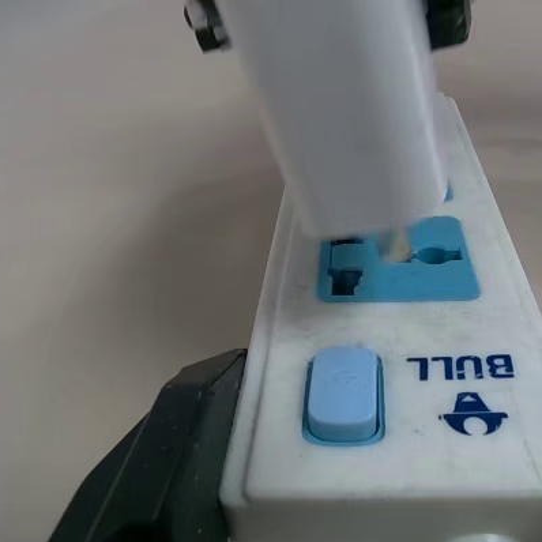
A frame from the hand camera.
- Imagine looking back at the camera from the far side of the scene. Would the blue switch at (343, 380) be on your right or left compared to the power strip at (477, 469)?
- Right
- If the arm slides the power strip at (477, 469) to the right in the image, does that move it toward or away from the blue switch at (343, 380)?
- Away from
